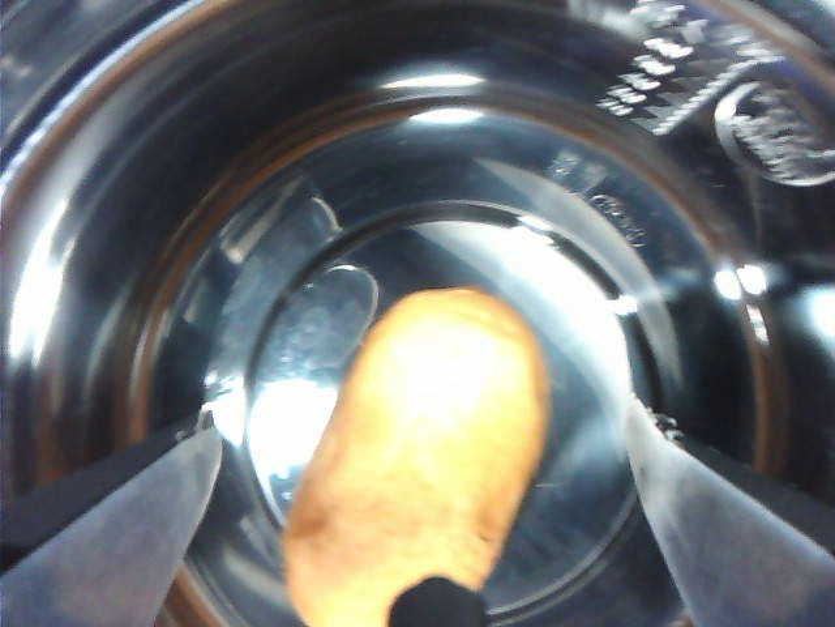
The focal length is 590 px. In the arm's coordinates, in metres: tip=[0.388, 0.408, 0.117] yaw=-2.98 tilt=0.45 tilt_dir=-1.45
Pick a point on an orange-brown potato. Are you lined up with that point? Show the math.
Orange-brown potato: at (418, 444)
Where the gripper would land: (427, 425)
Offset right in the picture ≈ -0.002 m
Offset up in the picture ≈ -0.004 m
Picture right, in the arm's axes = (cos(yaw), sin(yaw)) = (cos(-2.98), sin(-2.98)) = (-0.987, -0.161)
Picture up, in the arm's axes = (-sin(yaw), cos(yaw)) = (0.161, -0.987)
Move = offset right * picture right + offset up * picture up = -0.002 * (-0.987, -0.161) + (-0.004) * (0.161, -0.987) = (0.001, 0.004) m
Target = tip + move = (0.388, 0.408) + (0.001, 0.004) = (0.389, 0.412) m
Length of the move = sqrt(0.001^2 + 0.004^2) = 0.004 m
Lined up (within 0.02 m)? 0.004 < 0.02, so yes
